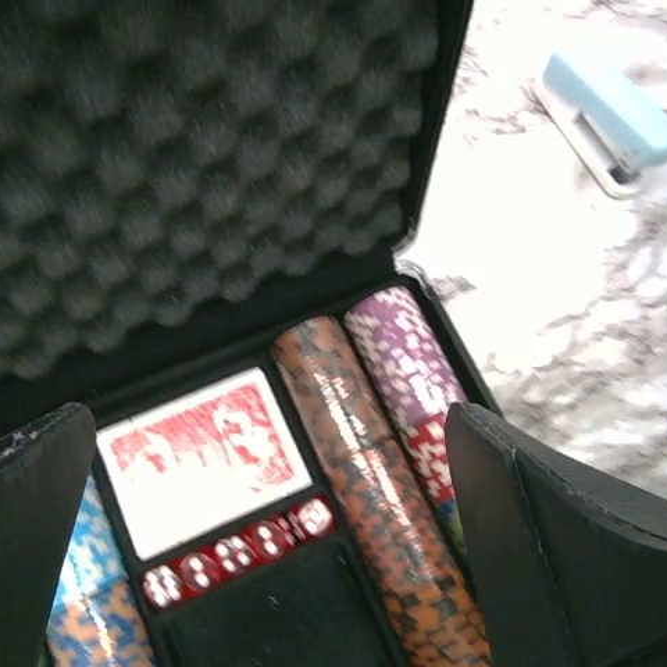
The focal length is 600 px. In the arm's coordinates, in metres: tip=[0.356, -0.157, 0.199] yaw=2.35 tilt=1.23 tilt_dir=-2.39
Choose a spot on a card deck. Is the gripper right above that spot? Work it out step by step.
Card deck: at (203, 462)
Going straight down, the gripper lands at: (256, 491)
Gap right in the picture ≈ -0.026 m
Gap up in the picture ≈ 0.015 m
Picture right, in the arm's axes = (cos(yaw), sin(yaw)) = (cos(2.35), sin(2.35)) = (-0.703, 0.711)
Picture up, in the arm's axes = (-sin(yaw), cos(yaw)) = (-0.711, -0.703)
Move = gap right · picture right + gap up · picture up = -0.026 · (-0.703, 0.711) + 0.015 · (-0.711, -0.703) = (0.008, -0.029) m
Goal = tip + move = (0.356, -0.157) + (0.008, -0.029) = (0.364, -0.186) m
Distance to move = √(0.008² + (-0.029)²) = 0.030 m
Lined up (within 0.02 m)? 0.030 ≥ 0.02, so no
